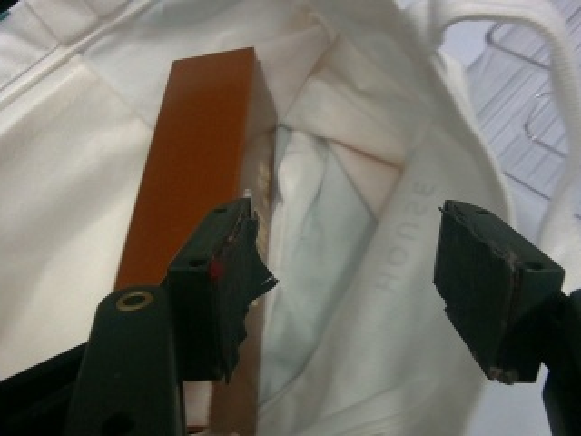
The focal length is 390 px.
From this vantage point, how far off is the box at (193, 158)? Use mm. It's 182 millimetres away.
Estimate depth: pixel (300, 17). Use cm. Close to 23.6 centimetres.
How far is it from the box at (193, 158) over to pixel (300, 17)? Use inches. roughly 4.7 inches
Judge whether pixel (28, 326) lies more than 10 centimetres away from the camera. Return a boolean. true
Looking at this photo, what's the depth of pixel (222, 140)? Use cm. The camera is 18.4 centimetres from pixel (222, 140).
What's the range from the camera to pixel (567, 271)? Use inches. Roughly 6.8 inches.
